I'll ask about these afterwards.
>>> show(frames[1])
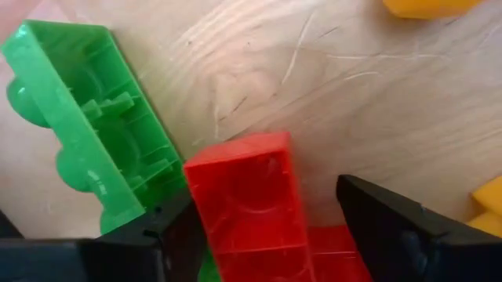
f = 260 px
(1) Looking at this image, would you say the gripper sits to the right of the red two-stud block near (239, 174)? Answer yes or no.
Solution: yes
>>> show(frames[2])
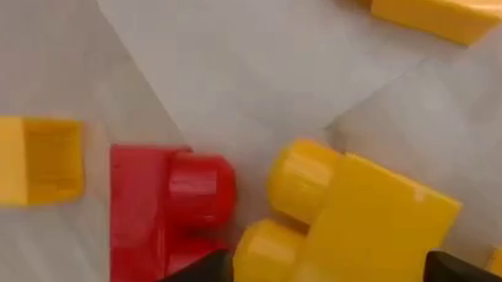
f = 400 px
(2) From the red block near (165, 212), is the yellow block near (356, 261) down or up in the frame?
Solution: down
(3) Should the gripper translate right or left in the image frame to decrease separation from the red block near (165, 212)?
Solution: left
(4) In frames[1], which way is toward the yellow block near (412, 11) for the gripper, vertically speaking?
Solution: up
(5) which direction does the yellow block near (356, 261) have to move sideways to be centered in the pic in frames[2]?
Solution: left
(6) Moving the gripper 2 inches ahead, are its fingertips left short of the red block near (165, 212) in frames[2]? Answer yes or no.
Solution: no
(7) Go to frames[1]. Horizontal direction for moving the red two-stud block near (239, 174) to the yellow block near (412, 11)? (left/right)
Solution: right
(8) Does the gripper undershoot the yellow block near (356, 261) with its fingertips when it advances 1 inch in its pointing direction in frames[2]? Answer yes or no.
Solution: no
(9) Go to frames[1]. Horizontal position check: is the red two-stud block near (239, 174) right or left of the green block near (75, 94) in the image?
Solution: right
